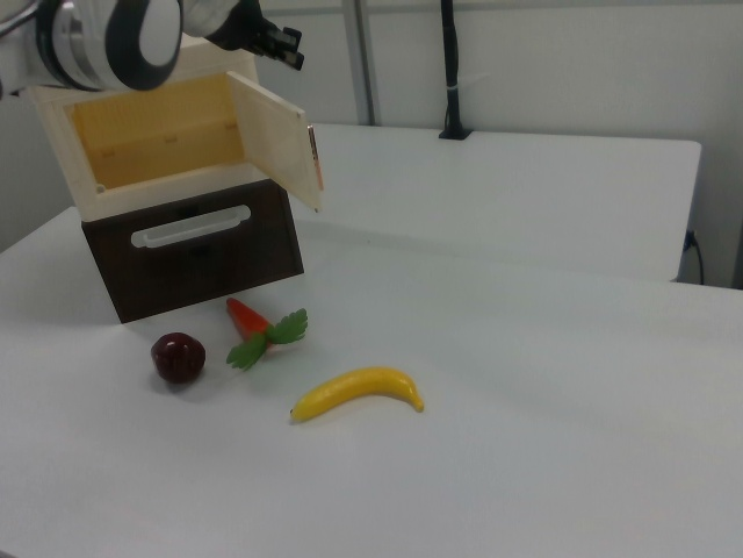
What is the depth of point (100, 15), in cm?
65.6
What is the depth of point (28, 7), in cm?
71.5
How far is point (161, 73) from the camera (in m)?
0.70
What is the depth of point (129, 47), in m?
0.66
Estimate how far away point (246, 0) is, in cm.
80.4
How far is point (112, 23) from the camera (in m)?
0.66
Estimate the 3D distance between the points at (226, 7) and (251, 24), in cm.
5.4
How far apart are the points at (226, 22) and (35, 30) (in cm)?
20.0
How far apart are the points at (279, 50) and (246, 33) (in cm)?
8.4
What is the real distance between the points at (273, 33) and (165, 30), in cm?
18.8
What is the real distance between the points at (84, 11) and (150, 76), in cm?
8.0
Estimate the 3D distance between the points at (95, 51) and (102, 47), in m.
0.01
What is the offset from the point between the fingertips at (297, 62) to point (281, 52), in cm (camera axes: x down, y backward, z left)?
0.3, 5.0, 1.6
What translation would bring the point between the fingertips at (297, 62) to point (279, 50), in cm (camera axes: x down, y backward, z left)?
0.4, 6.0, 1.7
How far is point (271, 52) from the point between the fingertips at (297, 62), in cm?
7.8
